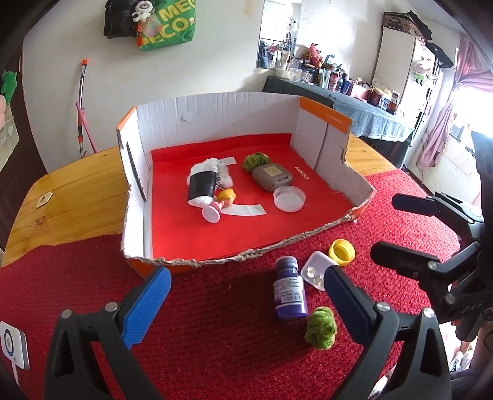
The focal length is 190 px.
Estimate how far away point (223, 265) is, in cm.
17.8
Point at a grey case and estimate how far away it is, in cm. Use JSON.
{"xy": [272, 177], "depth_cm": 24.7}
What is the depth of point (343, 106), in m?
0.719
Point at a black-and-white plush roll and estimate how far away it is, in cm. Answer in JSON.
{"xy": [203, 185], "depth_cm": 21.6}
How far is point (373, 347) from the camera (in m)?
0.041
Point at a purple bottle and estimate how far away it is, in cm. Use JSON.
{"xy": [290, 292], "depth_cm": 13.8}
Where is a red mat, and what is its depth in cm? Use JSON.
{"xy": [216, 323], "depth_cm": 13.9}
